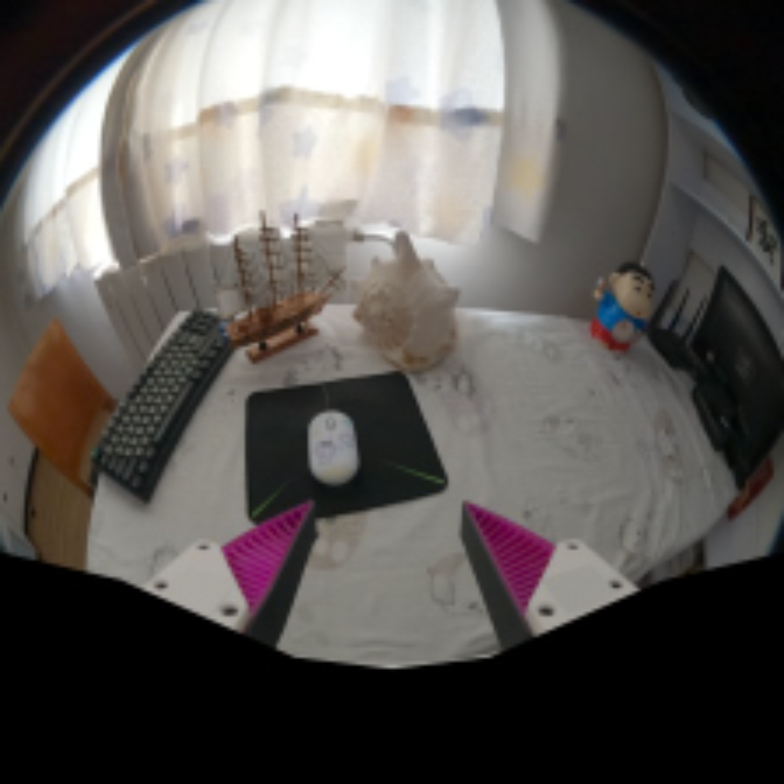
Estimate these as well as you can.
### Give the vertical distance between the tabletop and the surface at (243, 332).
7.0 centimeters

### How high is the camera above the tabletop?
34.7 centimeters

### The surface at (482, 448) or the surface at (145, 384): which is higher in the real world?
The surface at (145, 384)

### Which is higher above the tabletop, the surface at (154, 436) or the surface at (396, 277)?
The surface at (396, 277)

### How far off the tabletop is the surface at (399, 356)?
1.6 centimeters

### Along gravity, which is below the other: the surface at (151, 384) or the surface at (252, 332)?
The surface at (151, 384)

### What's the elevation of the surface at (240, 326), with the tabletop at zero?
7.4 centimeters

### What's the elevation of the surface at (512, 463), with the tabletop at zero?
0.0 centimeters

